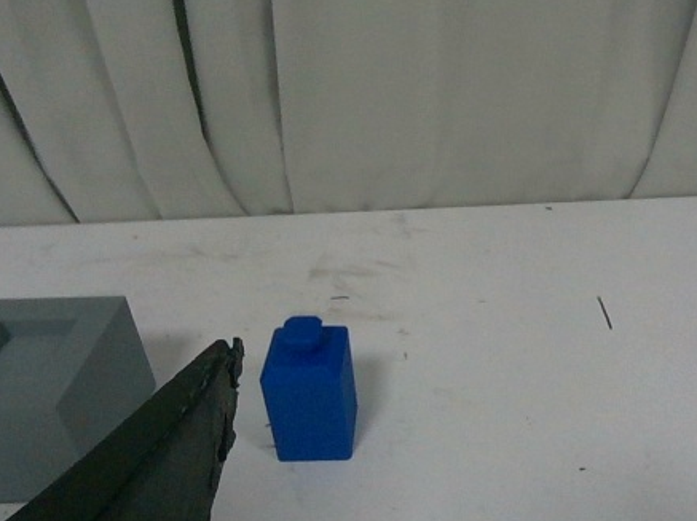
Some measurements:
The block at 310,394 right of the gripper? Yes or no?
No.
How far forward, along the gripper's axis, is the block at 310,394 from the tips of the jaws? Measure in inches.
6.9 inches in the pointing direction.
